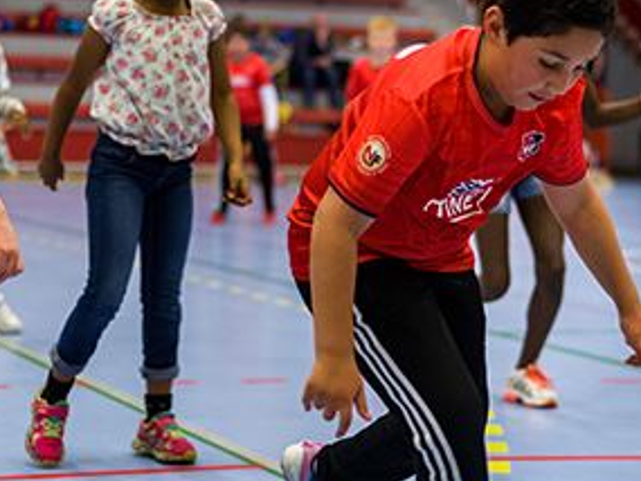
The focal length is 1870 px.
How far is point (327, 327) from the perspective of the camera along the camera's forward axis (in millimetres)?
3675

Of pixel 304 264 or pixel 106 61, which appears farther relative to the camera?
pixel 106 61

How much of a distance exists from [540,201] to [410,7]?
2360 centimetres

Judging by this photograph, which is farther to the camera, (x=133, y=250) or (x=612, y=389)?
(x=612, y=389)

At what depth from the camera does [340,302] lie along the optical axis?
369 centimetres

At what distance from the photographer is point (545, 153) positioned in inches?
157

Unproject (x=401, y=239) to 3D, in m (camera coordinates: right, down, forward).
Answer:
(0.17, 0.00, 4.04)

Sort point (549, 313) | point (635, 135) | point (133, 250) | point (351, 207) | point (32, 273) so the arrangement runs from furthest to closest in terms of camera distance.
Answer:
point (635, 135)
point (32, 273)
point (549, 313)
point (133, 250)
point (351, 207)

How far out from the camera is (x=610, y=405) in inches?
281

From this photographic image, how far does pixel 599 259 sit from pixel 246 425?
260cm

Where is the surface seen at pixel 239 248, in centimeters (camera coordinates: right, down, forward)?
(-61, 6, 1419)

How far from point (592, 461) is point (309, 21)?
22.9 meters

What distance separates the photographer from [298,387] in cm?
744

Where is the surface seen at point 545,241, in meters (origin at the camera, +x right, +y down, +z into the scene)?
(0.84, 0.00, 7.00)

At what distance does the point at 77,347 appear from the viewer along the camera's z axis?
19.0ft

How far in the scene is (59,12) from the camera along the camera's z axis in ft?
90.0

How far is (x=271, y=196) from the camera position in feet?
56.4

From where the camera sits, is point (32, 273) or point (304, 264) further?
point (32, 273)

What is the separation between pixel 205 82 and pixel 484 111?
89.5 inches

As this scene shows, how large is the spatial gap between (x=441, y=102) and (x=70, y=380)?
2.44 meters

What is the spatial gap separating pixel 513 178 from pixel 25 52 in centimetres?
2309

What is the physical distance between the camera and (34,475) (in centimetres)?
559

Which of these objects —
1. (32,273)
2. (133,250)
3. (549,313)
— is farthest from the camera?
(32,273)
